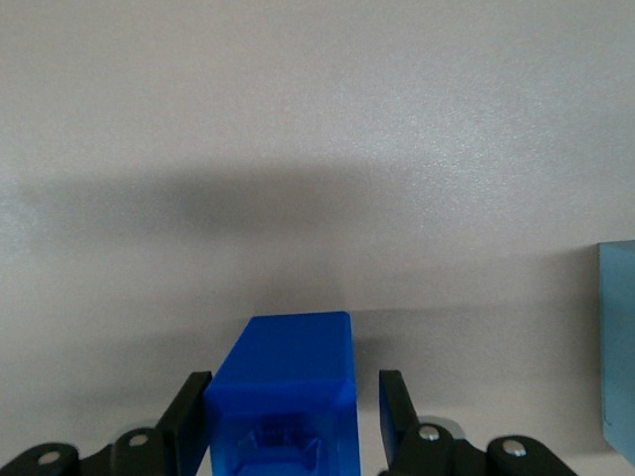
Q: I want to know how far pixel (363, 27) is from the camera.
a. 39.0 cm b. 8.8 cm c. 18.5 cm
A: c
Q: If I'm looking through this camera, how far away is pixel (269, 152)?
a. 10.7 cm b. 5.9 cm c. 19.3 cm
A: c
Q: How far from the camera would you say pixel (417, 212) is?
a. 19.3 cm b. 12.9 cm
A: a
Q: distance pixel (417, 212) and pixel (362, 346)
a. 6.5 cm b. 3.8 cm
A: a
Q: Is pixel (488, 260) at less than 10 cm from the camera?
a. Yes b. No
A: b
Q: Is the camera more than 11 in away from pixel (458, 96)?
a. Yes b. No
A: b
